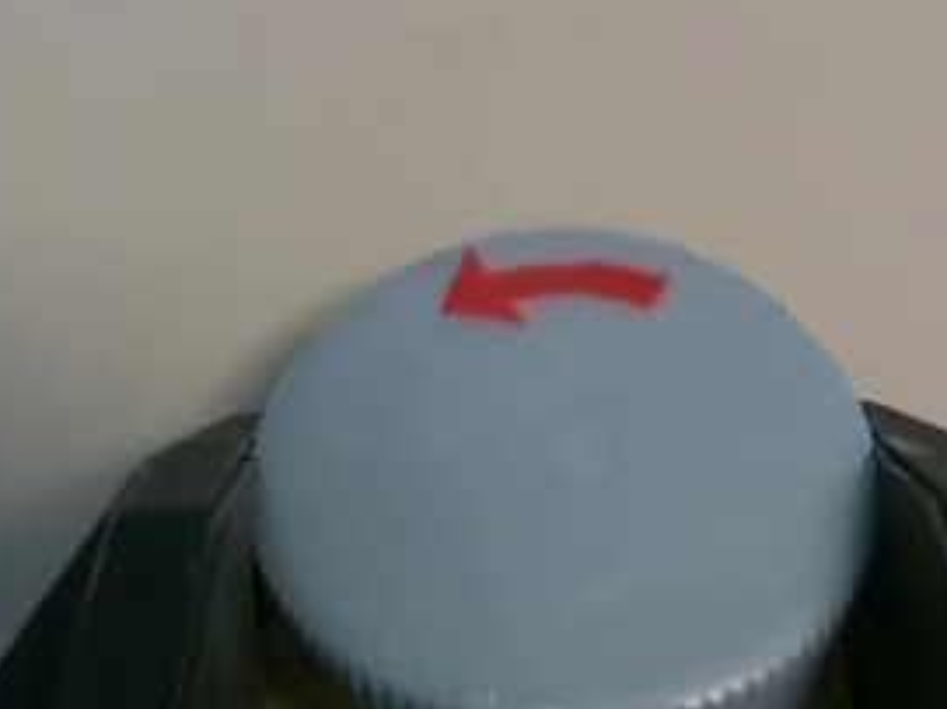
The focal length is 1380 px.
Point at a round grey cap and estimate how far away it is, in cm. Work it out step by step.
Position in the image: (564, 501)
Endpoints: (256, 515), (868, 515)
Span in the image = 868 − 256 = 612 px
True span ≈ 4.9 cm
Distance = focal length × true span ÷ span in the image = 1380 × 4.9 ÷ 612 = 11.0 cm
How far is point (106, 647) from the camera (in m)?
0.088
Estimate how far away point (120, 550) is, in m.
0.096
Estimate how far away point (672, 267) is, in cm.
12.6
